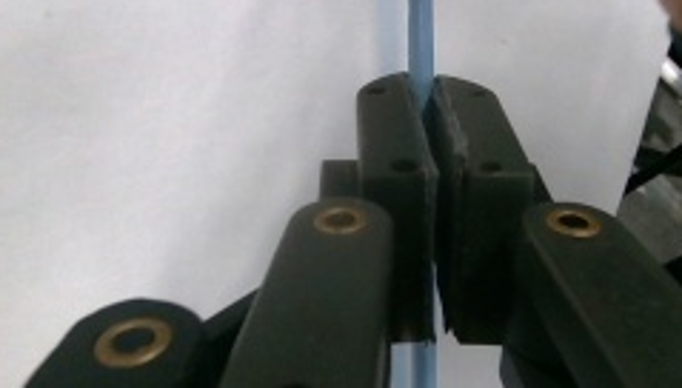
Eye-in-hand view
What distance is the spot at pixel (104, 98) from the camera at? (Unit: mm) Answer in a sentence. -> Along the camera's viewing axis, the spot at pixel (104, 98) is 196 millimeters out.
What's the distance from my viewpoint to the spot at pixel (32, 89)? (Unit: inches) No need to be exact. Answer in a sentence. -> The spot at pixel (32, 89) sits 7 inches from the camera.
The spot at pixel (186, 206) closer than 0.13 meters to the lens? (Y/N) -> N
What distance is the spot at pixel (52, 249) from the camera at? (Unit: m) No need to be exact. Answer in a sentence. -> The camera is separated from the spot at pixel (52, 249) by 0.18 meters.
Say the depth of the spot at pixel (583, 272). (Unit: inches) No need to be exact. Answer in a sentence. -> The z-distance from the camera to the spot at pixel (583, 272) is 3 inches.
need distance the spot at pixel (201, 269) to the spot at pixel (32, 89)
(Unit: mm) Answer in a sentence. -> The distance separating the spot at pixel (201, 269) and the spot at pixel (32, 89) is roughly 72 millimeters.
